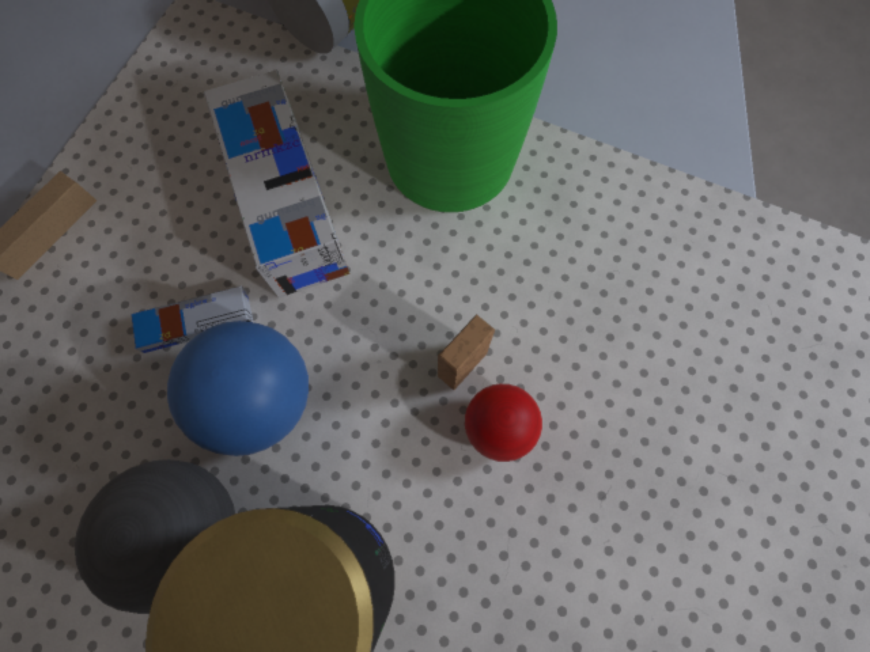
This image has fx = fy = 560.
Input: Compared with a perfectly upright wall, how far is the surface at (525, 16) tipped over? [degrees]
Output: Approximately 2°.
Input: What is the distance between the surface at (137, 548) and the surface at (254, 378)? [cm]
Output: Approximately 8cm.
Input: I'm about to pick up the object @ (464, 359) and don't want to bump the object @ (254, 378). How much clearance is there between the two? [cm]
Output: Approximately 7cm.
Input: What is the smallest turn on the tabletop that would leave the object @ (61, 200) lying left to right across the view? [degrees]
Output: Approximately 54°.
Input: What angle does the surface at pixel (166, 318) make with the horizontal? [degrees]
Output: Approximately 0°.
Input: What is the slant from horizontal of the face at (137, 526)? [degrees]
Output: Approximately 11°.
